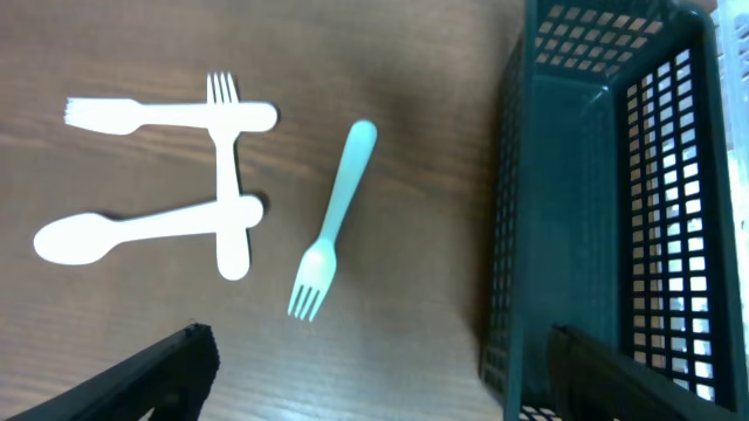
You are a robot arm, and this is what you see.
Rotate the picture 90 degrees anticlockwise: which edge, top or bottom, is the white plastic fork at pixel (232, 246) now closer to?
bottom
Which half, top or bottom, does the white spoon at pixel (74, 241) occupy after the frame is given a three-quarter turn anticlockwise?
top
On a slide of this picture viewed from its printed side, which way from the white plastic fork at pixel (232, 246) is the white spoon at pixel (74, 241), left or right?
left
